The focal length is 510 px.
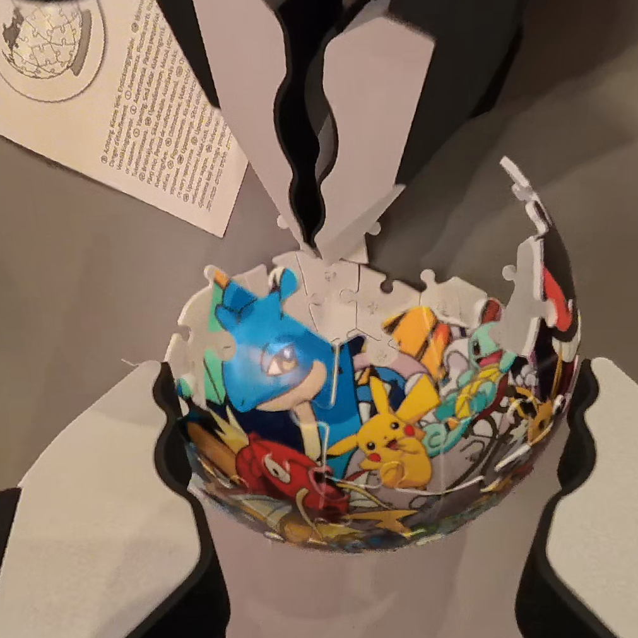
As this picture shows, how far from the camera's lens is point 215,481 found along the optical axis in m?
0.115

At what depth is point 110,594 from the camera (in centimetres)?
6.5

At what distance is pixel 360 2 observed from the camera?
127mm

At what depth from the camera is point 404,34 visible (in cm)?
11.8

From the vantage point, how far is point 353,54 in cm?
12.7

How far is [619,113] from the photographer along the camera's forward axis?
18.8 cm

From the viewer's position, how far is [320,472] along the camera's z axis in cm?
9.8

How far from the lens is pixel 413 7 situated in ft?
0.372

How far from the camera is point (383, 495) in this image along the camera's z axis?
0.099 meters
